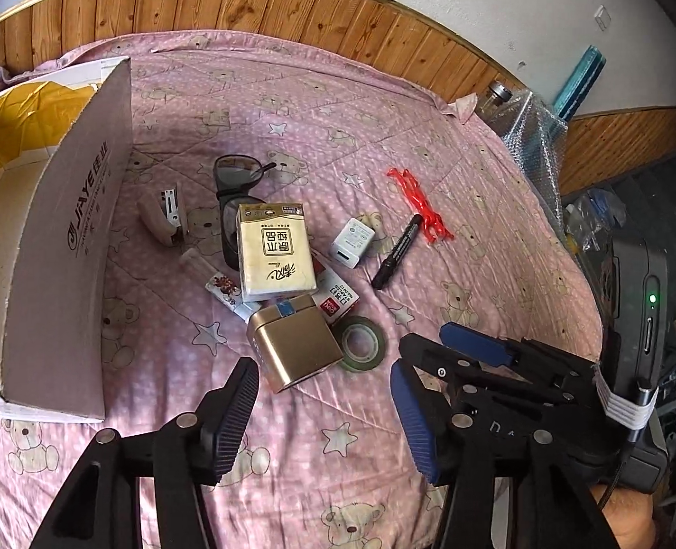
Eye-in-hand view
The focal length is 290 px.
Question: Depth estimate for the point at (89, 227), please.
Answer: Somewhere near 15.6 centimetres.

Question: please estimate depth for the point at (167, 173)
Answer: I'd estimate 26.4 centimetres.

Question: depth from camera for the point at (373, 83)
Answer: It's roughly 59.1 centimetres from the lens.

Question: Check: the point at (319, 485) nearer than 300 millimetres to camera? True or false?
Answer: true

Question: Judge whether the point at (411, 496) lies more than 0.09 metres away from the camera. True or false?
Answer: true

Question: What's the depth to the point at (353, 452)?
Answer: The camera is 19.7 centimetres from the point at (353, 452).

